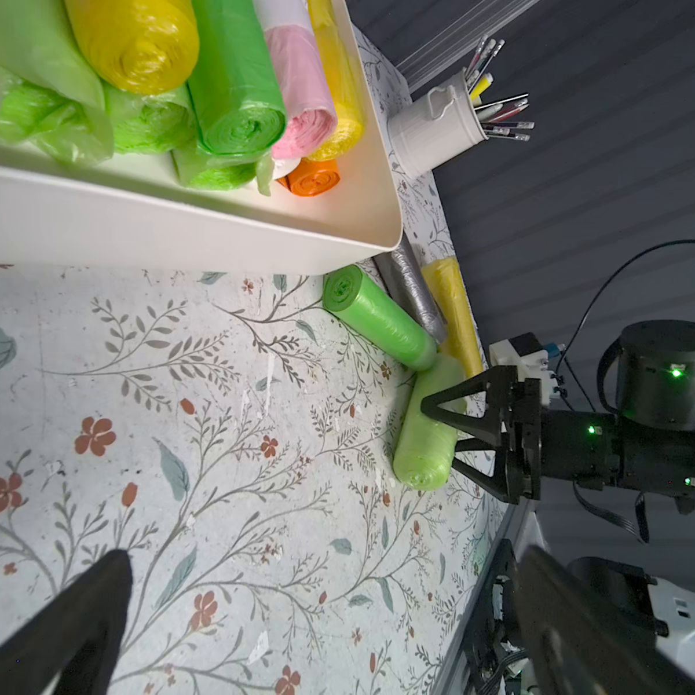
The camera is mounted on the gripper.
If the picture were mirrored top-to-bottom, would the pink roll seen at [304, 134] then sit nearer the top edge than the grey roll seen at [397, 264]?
no
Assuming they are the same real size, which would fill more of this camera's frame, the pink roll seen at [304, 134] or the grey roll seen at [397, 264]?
the pink roll
